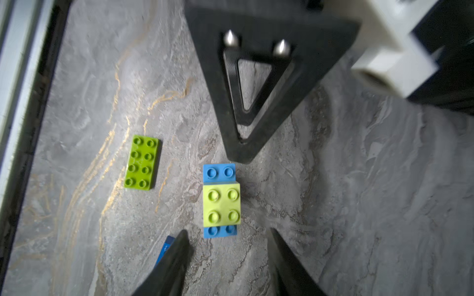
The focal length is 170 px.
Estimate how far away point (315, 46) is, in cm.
6.2
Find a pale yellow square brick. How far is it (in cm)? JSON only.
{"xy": [221, 206], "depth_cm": 14.2}
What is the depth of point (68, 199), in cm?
20.4
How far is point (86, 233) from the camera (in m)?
0.21
